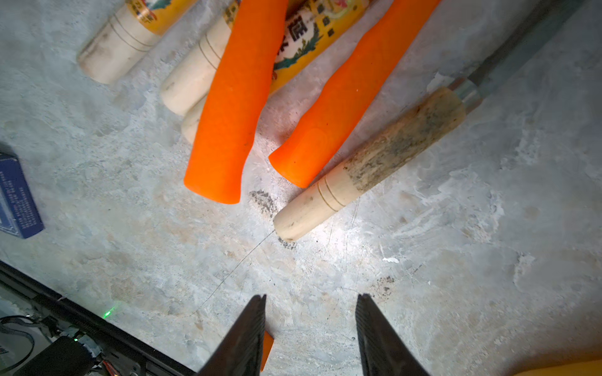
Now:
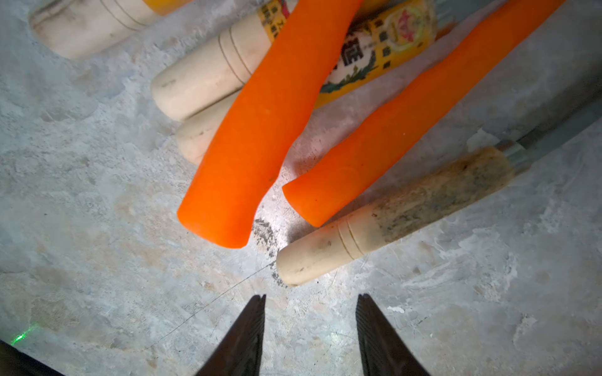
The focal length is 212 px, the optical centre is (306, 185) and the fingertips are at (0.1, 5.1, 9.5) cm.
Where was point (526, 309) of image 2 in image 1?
[521, 247]
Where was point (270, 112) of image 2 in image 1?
[233, 89]
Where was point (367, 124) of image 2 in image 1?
[326, 88]
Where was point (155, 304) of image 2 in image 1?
[193, 275]
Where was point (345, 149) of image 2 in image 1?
[311, 114]
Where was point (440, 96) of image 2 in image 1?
[383, 49]
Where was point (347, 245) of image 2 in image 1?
[326, 198]
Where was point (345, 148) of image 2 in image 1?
[311, 112]
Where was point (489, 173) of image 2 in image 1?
[439, 110]
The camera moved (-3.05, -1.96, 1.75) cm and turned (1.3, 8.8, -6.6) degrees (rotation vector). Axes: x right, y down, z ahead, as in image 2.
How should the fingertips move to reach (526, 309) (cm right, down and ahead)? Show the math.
In image 1: (521, 247)
Lens distortion: small
Corrected for the turn = (521, 247) rotated by (-1.3, -8.8, 6.6) degrees = (457, 264)
Parallax in x = 457 - 526 = -69 px
Pixels from centre = 457 - 306 = 151 px
Depth = (focal length * move right - pixels from centre * move ahead) / parallax = (212 * (-3.05) - 151 * 1.75) / (-69) = (-646.6 - 264.25) / (-69) = -910.85 / (-69) = 13.2 cm
Right of the camera: about 13.8 cm
Down from the camera: about 7.2 cm
From the fingertips = (right, down, depth) - fingertips = (13.8, 7.2, 13.2) - (0.1, 5.1, 9.5) = (13.7, 2.1, 3.7) cm
Between the fingers? no
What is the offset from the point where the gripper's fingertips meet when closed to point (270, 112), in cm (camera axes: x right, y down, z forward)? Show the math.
In image 1: (233, 89)
Lens distortion: small
Corrected for the turn = (233, 89) rotated by (-1.3, -8.8, 6.6) degrees = (208, 79)
Parallax in x = 208 - 270 = -62 px
Pixels from centre = 208 - 306 = -98 px
Depth = (focal length * move right - pixels from centre * move ahead) / parallax = (212 * (-3.05) - (-98) * 1.75) / (-62) = (-646.6 - (-171.5)) / (-62) = -475.1 / (-62) = 7.7 cm
Right of the camera = (x - centre x) * depth / focal length = (270 - 306) * 7.7 / 212 = -1.3 cm
Down from the camera = (y - centre y) * depth / focal length = (112 - 185) * 7.7 / 212 = -2.7 cm
From the fingertips = (right, down, depth) - fingertips = (-1.3, -2.7, 7.7) - (0.1, 5.1, 9.5) = (-1.4, -7.8, -1.8) cm
Between the fingers? no
